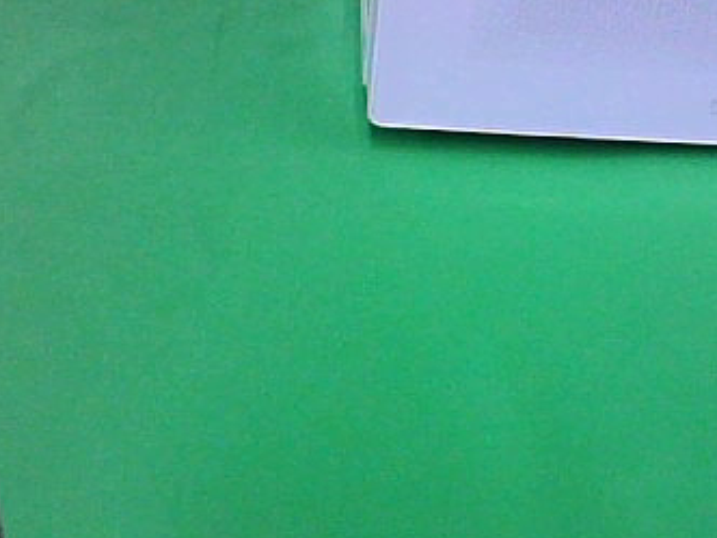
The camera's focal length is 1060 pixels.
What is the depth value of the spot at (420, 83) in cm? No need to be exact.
49 cm

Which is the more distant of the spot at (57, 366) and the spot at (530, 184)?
the spot at (530, 184)

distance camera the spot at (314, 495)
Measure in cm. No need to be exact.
40 cm

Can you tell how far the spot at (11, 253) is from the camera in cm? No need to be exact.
47 cm

